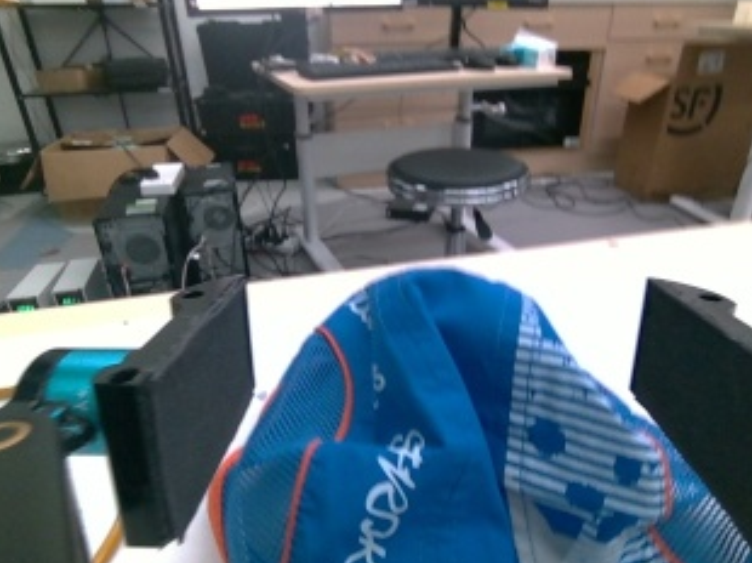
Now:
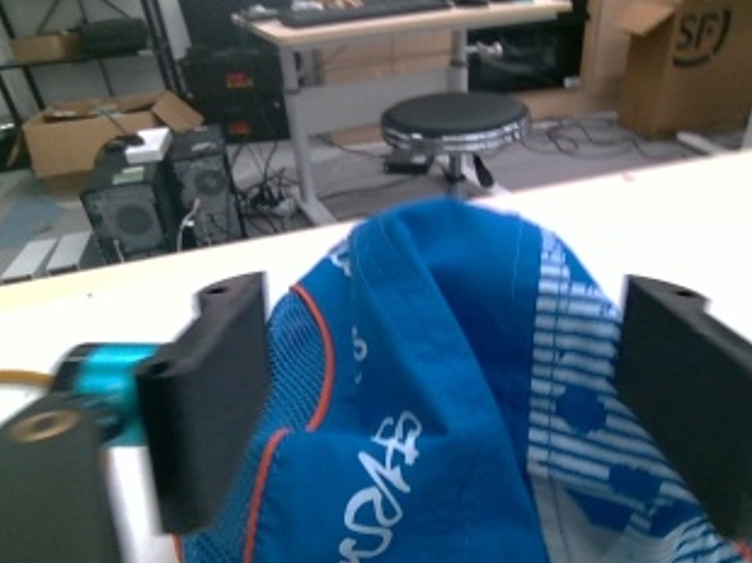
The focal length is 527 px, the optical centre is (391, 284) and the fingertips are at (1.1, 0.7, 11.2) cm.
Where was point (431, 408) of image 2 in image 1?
[432, 428]
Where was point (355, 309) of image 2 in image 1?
[376, 351]
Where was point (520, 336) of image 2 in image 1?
[502, 378]
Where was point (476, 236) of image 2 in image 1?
[472, 299]
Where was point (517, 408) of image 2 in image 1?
[498, 435]
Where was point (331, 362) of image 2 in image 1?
[350, 390]
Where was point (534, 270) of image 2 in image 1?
[515, 328]
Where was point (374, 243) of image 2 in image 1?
[393, 301]
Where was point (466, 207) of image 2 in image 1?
[465, 275]
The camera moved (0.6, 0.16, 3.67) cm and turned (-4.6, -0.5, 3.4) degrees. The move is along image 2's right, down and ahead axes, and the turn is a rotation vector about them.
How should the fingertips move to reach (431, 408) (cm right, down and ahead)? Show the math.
Match in image 1: (432, 428)
Lens distortion: small
With the camera's turn undone = (432, 428) rotated by (4.6, 0.5, -3.4) degrees = (443, 381)
Shift in y = 381 - 408 = -27 px
Pixels from centre = 381 - 284 = 97 px
Depth = (focal length × move down - pixels from centre × move ahead) / shift = (527 × 0.16 - 97 × 3.67) / (-27) = (84.32 - 355.99) / (-27) = -271.67 / (-27) = 10.1 cm
Right of the camera = (x - centre x) × depth / focal length = (431 - 391) × 10.1 / 527 = 0.8 cm
Down from the camera = (y - centre y) × depth / focal length = (408 - 284) × 10.1 / 527 = 2.4 cm
From the fingertips = (right, down, depth) - fingertips = (0.8, 2.4, 10.1) - (1.1, 0.7, 11.2) = (-0.3, 1.7, -1.1) cm
Between the fingers? maybe
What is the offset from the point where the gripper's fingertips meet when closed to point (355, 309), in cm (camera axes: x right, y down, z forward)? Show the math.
Match in image 1: (376, 351)
Lens distortion: small
With the camera's turn undone = (376, 351) rotated by (4.6, 0.5, -3.4) degrees = (383, 309)
Shift in x = 383 - 355 = 28 px
Pixels from centre = 383 - 391 = -8 px
Depth = (focal length × move right - pixels from centre × move ahead) / shift = (527 × 0.6 - (-8) × 3.67) / 28 = (316.2 - (-29.36)) / 28 = 345.56 / 28 = 12.3 cm
Right of the camera = (x - centre x) × depth / focal length = (355 - 391) × 12.3 / 527 = -0.8 cm
Down from the camera = (y - centre y) × depth / focal length = (309 - 284) × 12.3 / 527 = 0.6 cm
From the fingertips = (right, down, depth) - fingertips = (-0.8, 0.6, 12.3) - (1.1, 0.7, 11.2) = (-1.9, -0.1, 1.1) cm
Between the fingers? maybe
